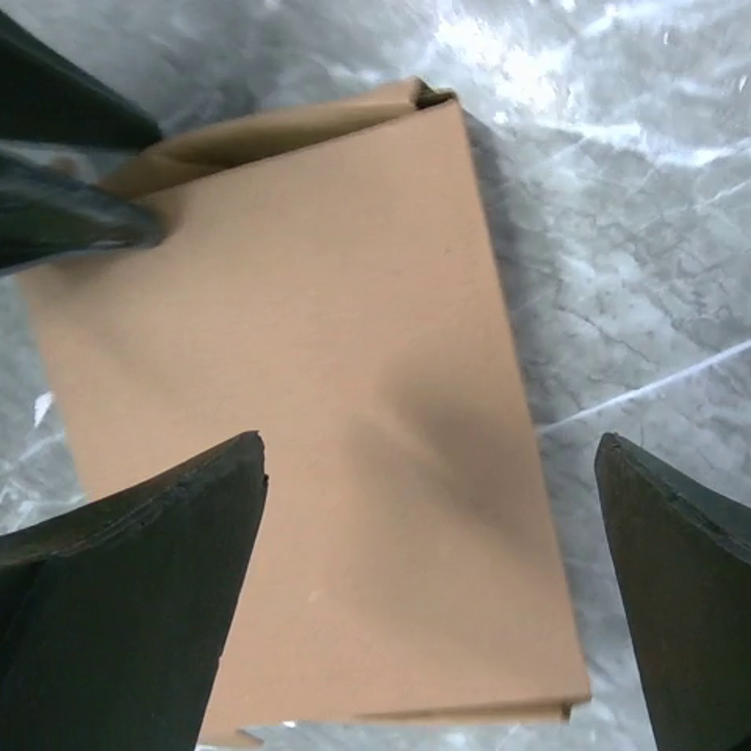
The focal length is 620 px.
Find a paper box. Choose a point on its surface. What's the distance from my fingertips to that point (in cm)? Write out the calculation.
Where the fingertips would meet: at (429, 448), depth ≈ 14.9 cm
Paper box: at (316, 309), depth ≈ 18.5 cm
Forward = object depth − fingertip depth = 18.5 − 14.9 = 3.6 cm
Right of the fingertips ≈ -3.5 cm
Down from the fingertips ≈ -3.7 cm
Straight-line distance = √(forward² + right² + down²) = √(3.6² + (-3.5)² + (-3.7)²) = 6.2 cm
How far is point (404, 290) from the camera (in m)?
0.18
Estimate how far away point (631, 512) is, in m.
0.12
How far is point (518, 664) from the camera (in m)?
0.20
